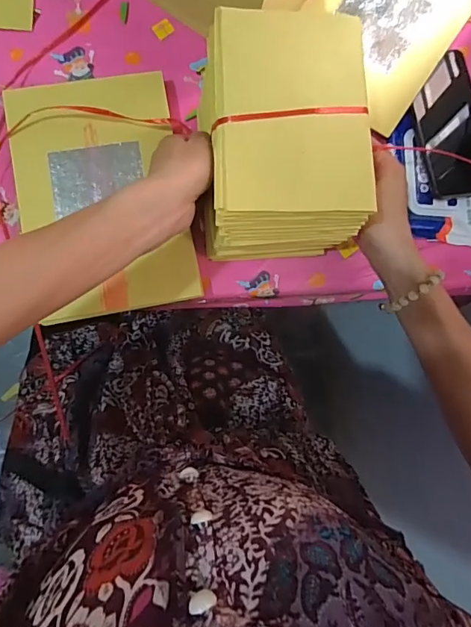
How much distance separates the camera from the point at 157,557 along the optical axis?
9.24 inches

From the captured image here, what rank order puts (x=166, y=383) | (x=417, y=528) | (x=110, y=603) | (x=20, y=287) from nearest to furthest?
(x=110, y=603)
(x=20, y=287)
(x=166, y=383)
(x=417, y=528)

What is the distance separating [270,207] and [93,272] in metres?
0.13

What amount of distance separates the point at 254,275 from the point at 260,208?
0.15m

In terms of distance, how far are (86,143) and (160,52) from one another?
140 mm

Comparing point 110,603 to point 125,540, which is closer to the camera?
point 110,603

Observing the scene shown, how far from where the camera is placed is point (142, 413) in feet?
1.58

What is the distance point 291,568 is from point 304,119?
0.28 metres

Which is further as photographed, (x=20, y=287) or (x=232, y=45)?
(x=232, y=45)

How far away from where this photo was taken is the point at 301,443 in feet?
1.48

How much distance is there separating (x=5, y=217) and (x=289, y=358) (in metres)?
1.02

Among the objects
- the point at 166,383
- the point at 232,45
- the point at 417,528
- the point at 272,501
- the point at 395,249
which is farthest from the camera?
the point at 417,528

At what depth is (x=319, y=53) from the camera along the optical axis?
0.33 metres

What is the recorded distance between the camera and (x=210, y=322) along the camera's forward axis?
1.971ft

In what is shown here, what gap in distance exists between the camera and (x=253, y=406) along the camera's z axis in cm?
50.0

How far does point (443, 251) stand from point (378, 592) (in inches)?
13.95

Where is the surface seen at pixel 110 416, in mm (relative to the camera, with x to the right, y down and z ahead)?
(-147, 116, 529)

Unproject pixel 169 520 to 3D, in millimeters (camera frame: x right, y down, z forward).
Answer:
(-37, 111, 260)

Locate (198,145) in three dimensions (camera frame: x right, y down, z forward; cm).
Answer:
(-2.9, -13.1, 32.7)

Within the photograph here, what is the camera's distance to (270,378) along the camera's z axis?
0.54 meters

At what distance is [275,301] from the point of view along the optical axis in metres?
0.53

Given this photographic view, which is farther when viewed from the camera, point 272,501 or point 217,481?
point 217,481

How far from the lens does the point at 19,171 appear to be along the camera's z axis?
403 millimetres
